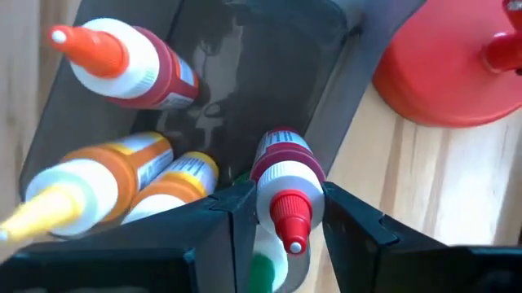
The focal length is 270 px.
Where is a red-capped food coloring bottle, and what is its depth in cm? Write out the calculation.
Pixel: (287, 174)
Edges: (258, 196), (321, 185)
Size in pixels = sqrt((321 - 258)**2 + (196 - 185)**2) = 64 px
Physical size ~ 2.3 cm
Depth = focal length * physical size / size in pixels = 270 * 2.3 / 64 = 9.7 cm
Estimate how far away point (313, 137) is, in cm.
20.5
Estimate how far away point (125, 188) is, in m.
0.12
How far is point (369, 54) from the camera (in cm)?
19.8
